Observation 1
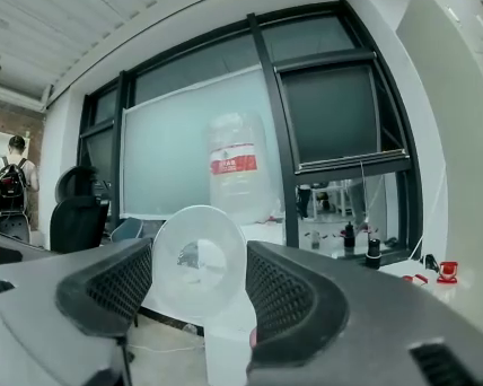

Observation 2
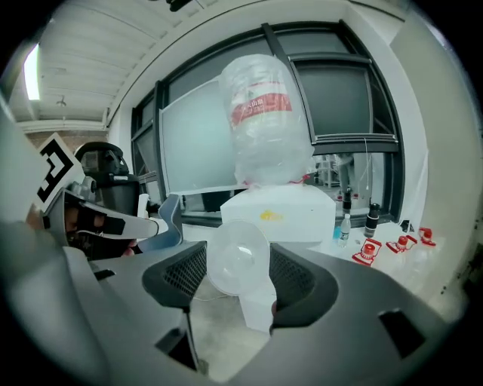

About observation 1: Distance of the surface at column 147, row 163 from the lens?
Maybe 1498 millimetres.
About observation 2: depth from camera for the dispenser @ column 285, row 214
About 253 millimetres from the camera.
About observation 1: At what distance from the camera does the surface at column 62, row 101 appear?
1440 millimetres from the camera.
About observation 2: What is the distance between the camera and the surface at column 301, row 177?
About 339 millimetres from the camera.
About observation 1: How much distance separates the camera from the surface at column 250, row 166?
Somewhere near 615 millimetres.
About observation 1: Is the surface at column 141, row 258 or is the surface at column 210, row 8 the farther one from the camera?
That's the surface at column 210, row 8.
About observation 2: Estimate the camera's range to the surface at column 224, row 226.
I'd say 104 millimetres.
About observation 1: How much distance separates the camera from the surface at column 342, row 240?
I'd say 1430 millimetres.
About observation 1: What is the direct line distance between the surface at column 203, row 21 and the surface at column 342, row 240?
Just about 2349 millimetres.
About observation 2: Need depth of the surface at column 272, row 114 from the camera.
I'd say 258 millimetres.
